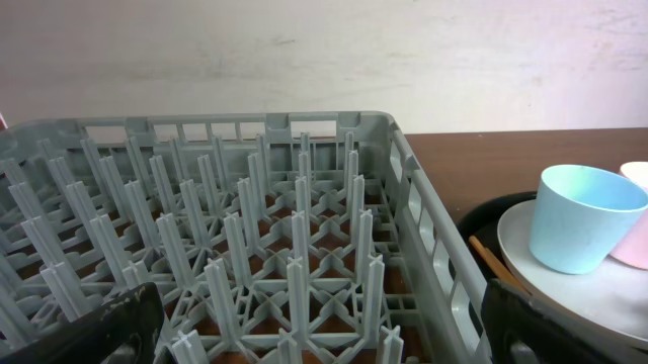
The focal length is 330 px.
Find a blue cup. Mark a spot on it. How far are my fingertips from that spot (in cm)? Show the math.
Where the fingertips would meet: pixel (321, 298), depth ≈ 9.5 cm
Blue cup: pixel (581, 216), depth ≈ 27.6 cm
Forward = object depth - fingertip depth = 27.6 - 9.5 = 18.1 cm
Right of the fingertips ≈ 21.9 cm
Down from the fingertips ≈ -0.5 cm
Total distance = sqrt(forward^2 + right^2 + down^2) = sqrt(18.1^2 + 21.9^2 + (-0.5)^2) = 28.4 cm
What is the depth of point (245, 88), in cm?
58.3
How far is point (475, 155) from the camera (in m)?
0.545
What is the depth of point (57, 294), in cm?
22.1
